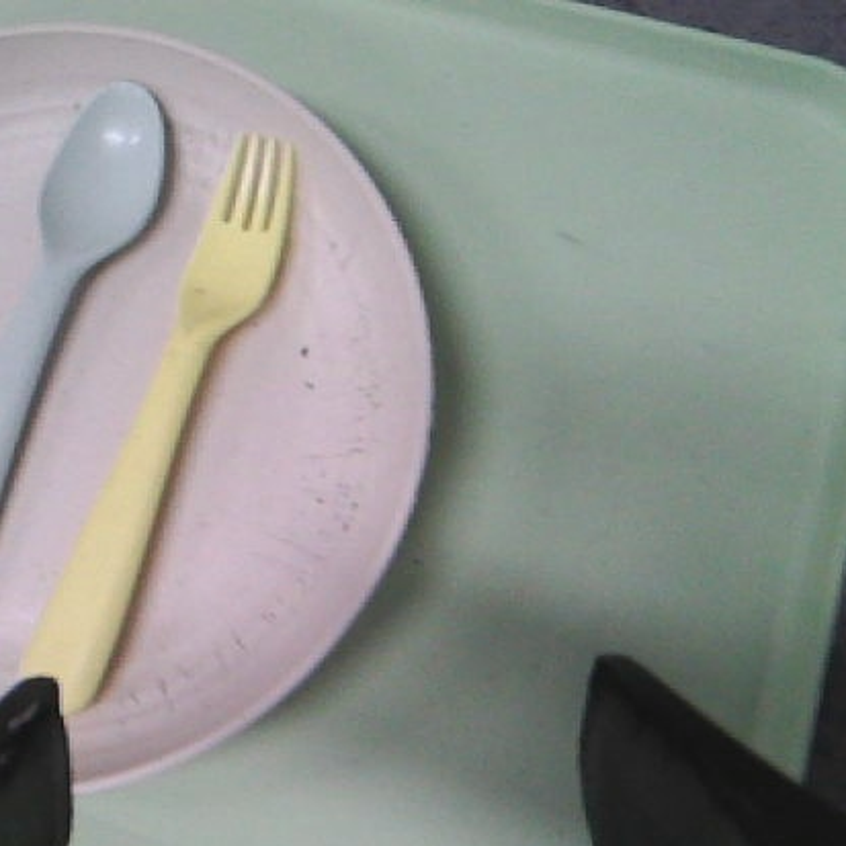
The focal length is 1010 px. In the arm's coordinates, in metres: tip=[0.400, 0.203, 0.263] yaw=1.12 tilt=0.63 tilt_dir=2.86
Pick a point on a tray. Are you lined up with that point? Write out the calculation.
Tray: pixel (656, 216)
Spot straight below the gripper: (414, 742)
Error right in the image ≈ 0.071 m
Error up in the image ≈ 0.138 m
Image right, in the arm's axes = (cos(yaw), sin(yaw)) = (cos(1.12), sin(1.12)) = (0.436, 0.900)
Image up, in the arm's axes = (-sin(yaw), cos(yaw)) = (-0.900, 0.436)
Move = error right * image right + error up * image up = 0.071 * (0.436, 0.900) + 0.138 * (-0.900, 0.436) = (-0.093, 0.124) m
New position = tip + move = (0.400, 0.203) + (-0.093, 0.124) = (0.307, 0.327) m
Distance to move = sqrt((-0.093)^2 + 0.124^2) = 0.155 m
Lined up (within 0.02 m)? 0.155 >= 0.02, so no
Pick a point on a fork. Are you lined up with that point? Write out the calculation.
Fork: pixel (232, 267)
Spot straight below the gripper: (414, 742)
Error right in the image ≈ -0.044 m
Error up in the image ≈ 0.125 m
Image right, in the arm's axes = (cos(yaw), sin(yaw)) = (cos(1.12), sin(1.12)) = (0.436, 0.900)
Image up, in the arm's axes = (-sin(yaw), cos(yaw)) = (-0.900, 0.436)
Move = error right * image right + error up * image up = -0.044 * (0.436, 0.900) + 0.125 * (-0.900, 0.436) = (-0.132, 0.015) m
New position = tip + move = (0.400, 0.203) + (-0.132, 0.015) = (0.268, 0.218) m
Distance to move = sqrt((-0.132)^2 + 0.015^2) = 0.133 m
Lined up (within 0.02 m)? 0.133 >= 0.02, so no
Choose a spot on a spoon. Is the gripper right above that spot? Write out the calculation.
Spoon: pixel (105, 175)
Spot straight below the gripper: (414, 742)
Error right in the image ≈ -0.078 m
Error up in the image ≈ 0.151 m
Image right, in the arm's axes = (cos(yaw), sin(yaw)) = (cos(1.12), sin(1.12)) = (0.436, 0.900)
Image up, in the arm's axes = (-sin(yaw), cos(yaw)) = (-0.900, 0.436)
Move = error right * image right + error up * image up = -0.078 * (0.436, 0.900) + 0.151 * (-0.900, 0.436) = (-0.170, -0.004) m
New position = tip + move = (0.400, 0.203) + (-0.170, -0.004) = (0.230, 0.199) m
Distance to move = sqrt((-0.170)^2 + (-0.004)^2) = 0.170 m
Lined up (within 0.02 m)? 0.170 >= 0.02, so no
